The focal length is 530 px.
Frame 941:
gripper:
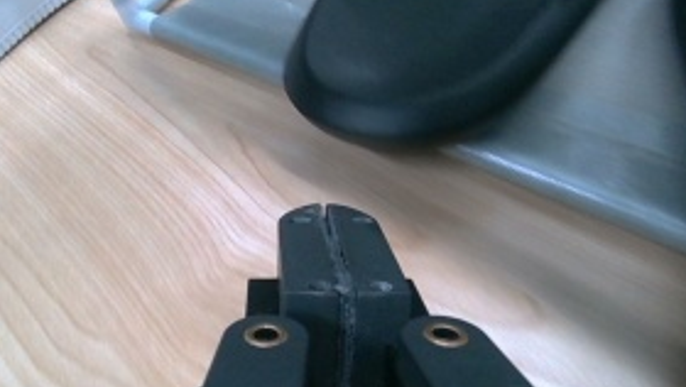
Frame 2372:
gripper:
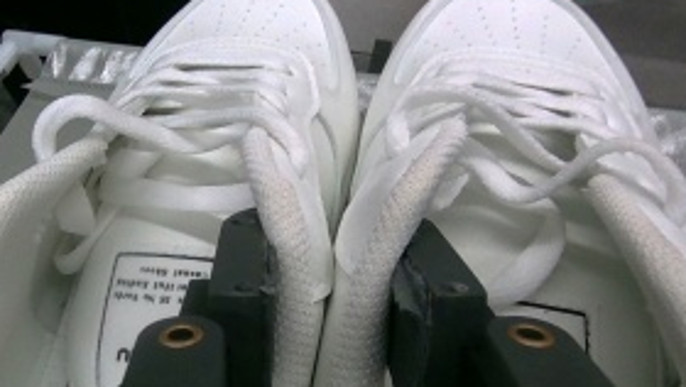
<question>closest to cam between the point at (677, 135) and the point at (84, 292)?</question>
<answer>The point at (84, 292)</answer>
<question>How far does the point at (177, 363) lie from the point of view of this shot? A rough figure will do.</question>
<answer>Roughly 64 mm</answer>
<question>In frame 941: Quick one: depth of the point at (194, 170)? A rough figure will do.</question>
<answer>Roughly 214 mm</answer>
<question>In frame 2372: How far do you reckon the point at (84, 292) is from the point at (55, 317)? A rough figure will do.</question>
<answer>Roughly 9 mm</answer>
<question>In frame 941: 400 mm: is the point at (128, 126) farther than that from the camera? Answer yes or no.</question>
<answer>No</answer>
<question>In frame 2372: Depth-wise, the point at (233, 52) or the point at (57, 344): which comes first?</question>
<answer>The point at (57, 344)</answer>
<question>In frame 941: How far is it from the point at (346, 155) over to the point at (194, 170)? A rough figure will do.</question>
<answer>Roughly 62 mm</answer>
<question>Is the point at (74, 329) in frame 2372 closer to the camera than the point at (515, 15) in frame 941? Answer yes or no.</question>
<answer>Yes</answer>
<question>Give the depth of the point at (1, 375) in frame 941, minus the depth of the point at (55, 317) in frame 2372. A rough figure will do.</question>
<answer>47 mm</answer>
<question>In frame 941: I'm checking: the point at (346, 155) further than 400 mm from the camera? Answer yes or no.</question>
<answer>No</answer>
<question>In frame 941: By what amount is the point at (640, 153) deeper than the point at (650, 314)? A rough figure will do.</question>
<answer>Roughly 25 mm</answer>
